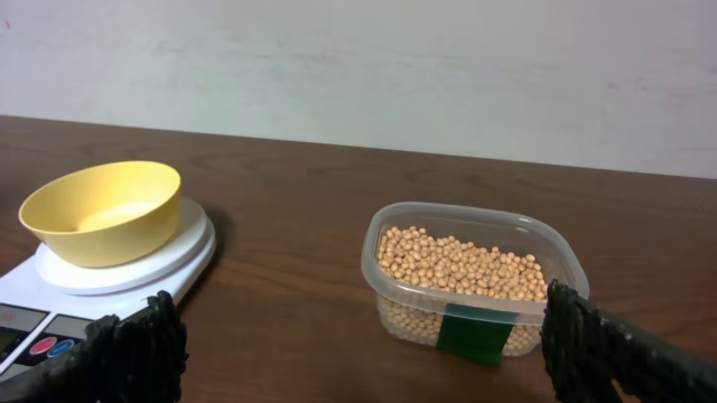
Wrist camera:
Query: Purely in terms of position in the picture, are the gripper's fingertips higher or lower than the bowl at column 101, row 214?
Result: In the picture, the gripper's fingertips appear lower than the bowl at column 101, row 214.
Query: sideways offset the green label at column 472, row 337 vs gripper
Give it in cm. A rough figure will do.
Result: It's 8 centimeters right.
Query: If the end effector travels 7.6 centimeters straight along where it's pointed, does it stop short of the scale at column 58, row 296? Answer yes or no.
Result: yes
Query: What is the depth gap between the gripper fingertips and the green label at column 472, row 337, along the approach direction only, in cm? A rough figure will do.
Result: 12 centimeters more.
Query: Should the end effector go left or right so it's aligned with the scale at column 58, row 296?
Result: Going by the photo, left.
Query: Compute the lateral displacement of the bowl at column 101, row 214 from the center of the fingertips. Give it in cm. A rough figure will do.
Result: It's 24 centimeters left.
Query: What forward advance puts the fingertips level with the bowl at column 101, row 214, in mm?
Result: 234 millimeters from the fingertips.
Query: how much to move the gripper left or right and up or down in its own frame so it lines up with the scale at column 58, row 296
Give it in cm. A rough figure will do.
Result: Move the gripper 24 centimeters left and 12 centimeters down.
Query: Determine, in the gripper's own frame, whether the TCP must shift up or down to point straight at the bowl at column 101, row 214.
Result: In the gripper frame, the vertical direction toward the bowl at column 101, row 214 is down.
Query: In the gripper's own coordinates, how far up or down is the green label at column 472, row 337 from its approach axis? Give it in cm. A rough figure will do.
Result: Move the gripper 13 centimeters down.
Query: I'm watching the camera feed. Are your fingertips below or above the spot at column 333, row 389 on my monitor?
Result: In the picture, the fingertips are above the spot at column 333, row 389.
